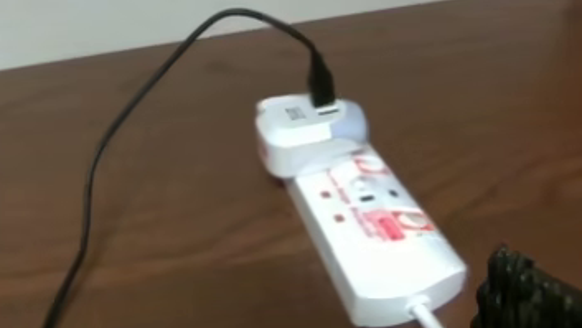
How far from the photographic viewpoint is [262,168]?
0.414 metres

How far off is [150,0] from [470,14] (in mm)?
368

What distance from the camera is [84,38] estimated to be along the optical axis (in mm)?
575

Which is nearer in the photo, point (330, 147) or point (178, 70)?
point (330, 147)

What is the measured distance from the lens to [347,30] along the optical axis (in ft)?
2.033

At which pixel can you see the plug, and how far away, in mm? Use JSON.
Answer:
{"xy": [297, 132], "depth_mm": 350}

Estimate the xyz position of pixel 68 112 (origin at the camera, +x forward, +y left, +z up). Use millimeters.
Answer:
(489, 215, 49)

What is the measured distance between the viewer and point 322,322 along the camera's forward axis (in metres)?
0.302

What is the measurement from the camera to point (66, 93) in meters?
0.520

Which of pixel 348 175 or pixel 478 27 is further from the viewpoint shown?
pixel 478 27

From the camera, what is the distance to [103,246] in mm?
347

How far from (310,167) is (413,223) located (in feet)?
0.241

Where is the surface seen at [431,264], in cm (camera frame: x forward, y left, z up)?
(30.0, -7.2, -5.2)

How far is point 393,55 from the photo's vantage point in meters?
0.563

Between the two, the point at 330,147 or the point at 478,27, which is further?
the point at 478,27

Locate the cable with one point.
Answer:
(89, 201)

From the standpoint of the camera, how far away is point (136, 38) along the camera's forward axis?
0.594 m

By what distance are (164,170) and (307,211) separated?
0.130 m

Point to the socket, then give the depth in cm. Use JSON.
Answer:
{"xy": [373, 226], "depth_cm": 32.0}

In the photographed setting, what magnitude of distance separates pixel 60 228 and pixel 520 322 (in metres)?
0.338
